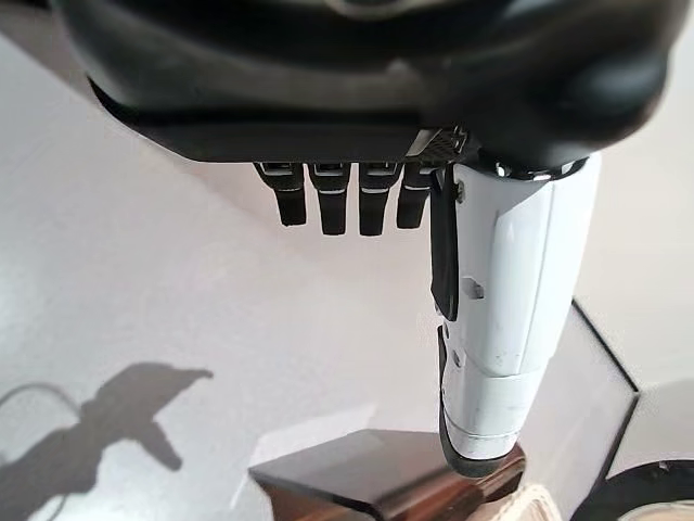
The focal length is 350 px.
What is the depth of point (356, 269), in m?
1.020
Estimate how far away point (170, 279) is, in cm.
70.5
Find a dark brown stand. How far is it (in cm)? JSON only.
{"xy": [367, 474], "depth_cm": 44.6}
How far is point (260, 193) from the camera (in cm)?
95.2
